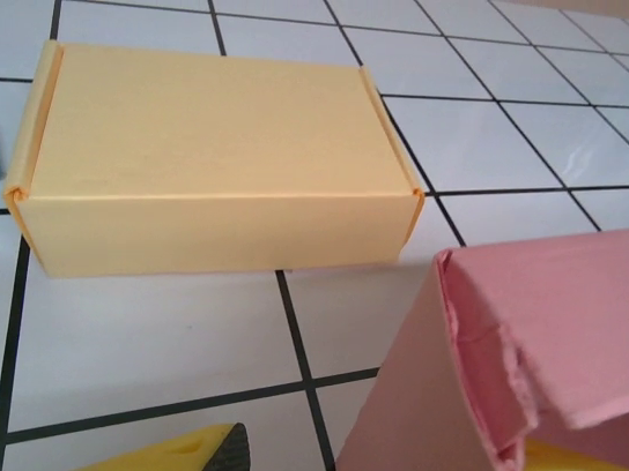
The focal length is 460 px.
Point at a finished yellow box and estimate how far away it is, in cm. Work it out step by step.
Position in the image: (209, 150)
Edges: (13, 155), (423, 191)
Apparent size = √((423 - 13)² + (191 - 155)²) = 412 px
True size ≈ 15.2 cm
Depth = focal length × true size / apparent size = 460 × 15.2 / 412 = 17.0 cm
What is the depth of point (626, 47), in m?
0.495
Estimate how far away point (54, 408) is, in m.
0.149
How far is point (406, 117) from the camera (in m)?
0.307
